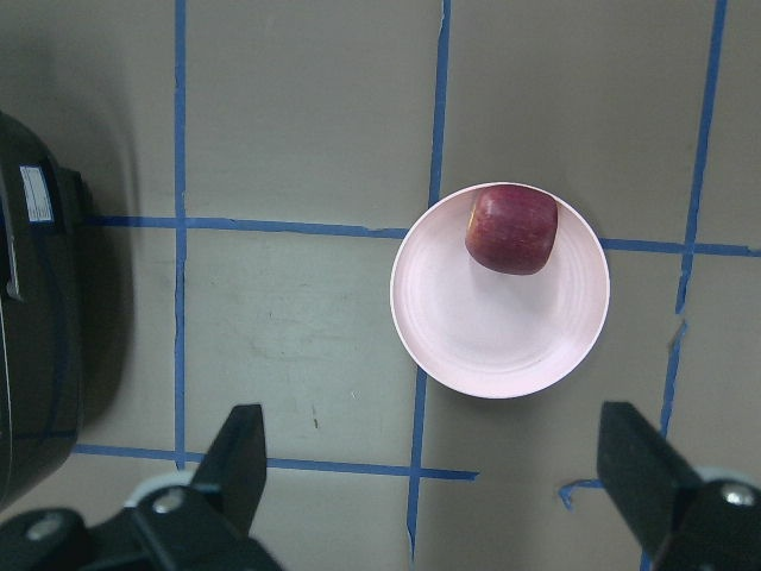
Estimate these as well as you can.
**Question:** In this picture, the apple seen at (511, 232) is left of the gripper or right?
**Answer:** Right

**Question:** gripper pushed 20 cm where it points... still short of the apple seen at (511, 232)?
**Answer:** Yes

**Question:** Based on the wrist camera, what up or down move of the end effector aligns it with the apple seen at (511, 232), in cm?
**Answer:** 1.9 cm up

